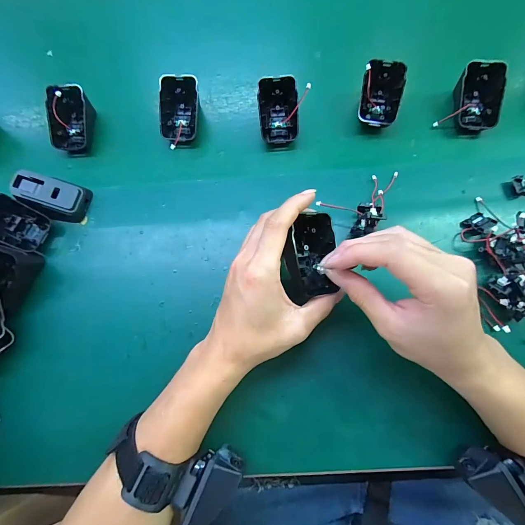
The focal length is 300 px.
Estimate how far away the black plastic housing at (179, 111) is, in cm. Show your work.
Edge pixels: (173, 74), (173, 148)
Actual size ≈ 8.7 cm
Size in pixels = 148 − 74 = 74 px
Depth = focal length × actual size ÷ size in pixels = 300 × 8.7 ÷ 74 = 35.3 cm
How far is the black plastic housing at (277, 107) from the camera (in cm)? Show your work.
Edge pixels: (275, 76), (282, 147)
Actual size ≈ 8.3 cm
Size in pixels = √((282 − 275)² + (147 − 76)²) = 71 px
Depth = focal length × actual size ÷ size in pixels = 300 × 8.3 ÷ 71 = 35.1 cm
